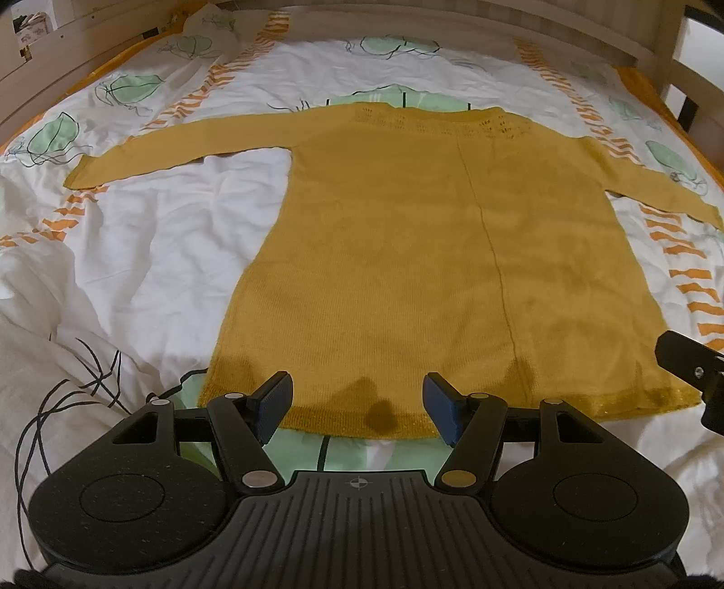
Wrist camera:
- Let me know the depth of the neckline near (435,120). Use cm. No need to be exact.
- 44 cm
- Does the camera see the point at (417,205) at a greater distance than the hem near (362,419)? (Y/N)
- Y
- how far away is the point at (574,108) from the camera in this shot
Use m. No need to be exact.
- 0.51 m
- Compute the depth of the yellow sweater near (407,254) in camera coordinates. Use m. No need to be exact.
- 0.28 m
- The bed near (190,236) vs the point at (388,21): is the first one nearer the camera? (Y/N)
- Y
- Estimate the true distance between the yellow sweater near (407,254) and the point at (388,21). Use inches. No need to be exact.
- 42 in
